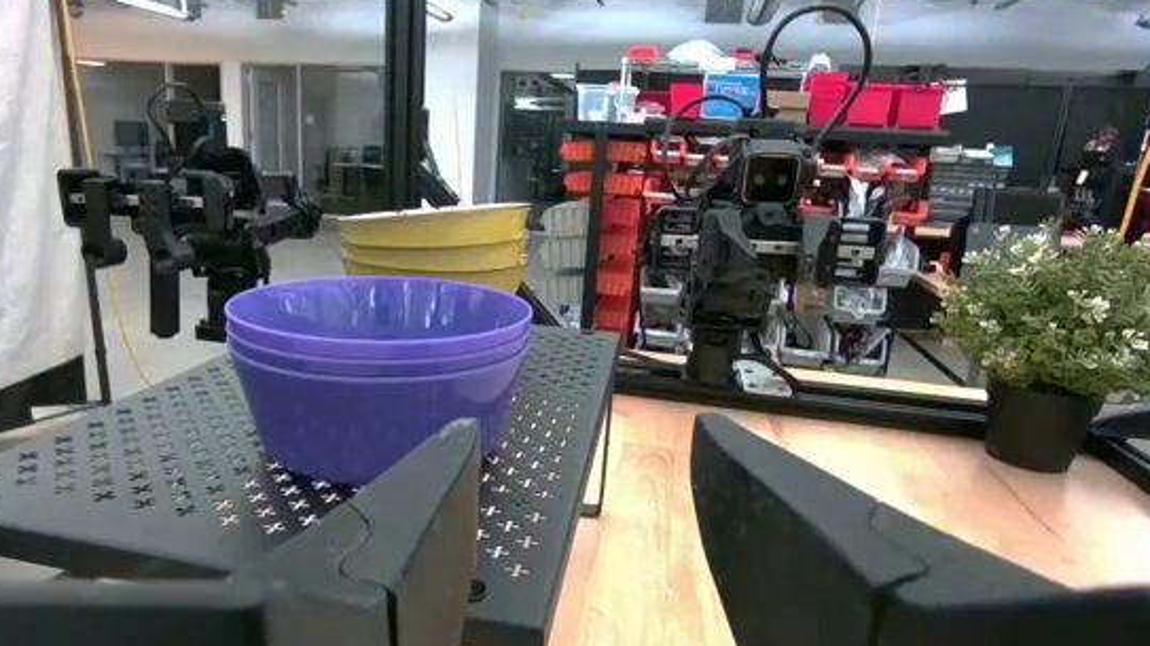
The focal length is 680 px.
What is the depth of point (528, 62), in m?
5.178
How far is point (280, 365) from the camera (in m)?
0.235
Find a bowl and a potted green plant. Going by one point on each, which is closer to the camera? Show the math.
Bowl: at (344, 426), depth ≈ 23.9 cm
Potted green plant: at (1068, 314), depth ≈ 54.8 cm
Comparison: 23.9 < 54.8
Answer: bowl
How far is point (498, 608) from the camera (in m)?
0.187
